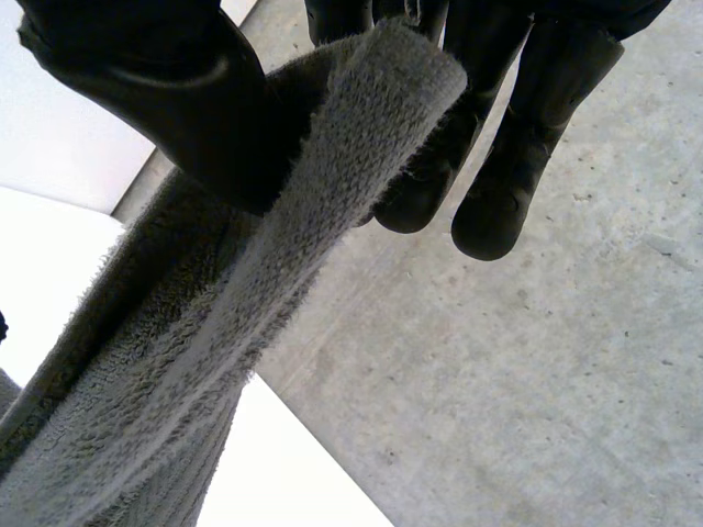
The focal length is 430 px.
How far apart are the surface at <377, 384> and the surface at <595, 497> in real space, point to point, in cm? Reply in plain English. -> Close to 33.7cm.
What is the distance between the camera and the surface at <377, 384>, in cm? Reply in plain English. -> Looks like 71.1cm.
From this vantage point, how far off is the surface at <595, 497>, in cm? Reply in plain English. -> About 58.1cm from the camera.
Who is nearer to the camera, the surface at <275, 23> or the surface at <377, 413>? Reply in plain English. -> Looks like the surface at <377, 413>.
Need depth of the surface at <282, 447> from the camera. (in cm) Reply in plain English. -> About 66.3cm from the camera.
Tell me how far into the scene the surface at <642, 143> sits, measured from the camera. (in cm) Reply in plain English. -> I'd say 61.4cm.
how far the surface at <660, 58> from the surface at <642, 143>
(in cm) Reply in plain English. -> 12.7cm
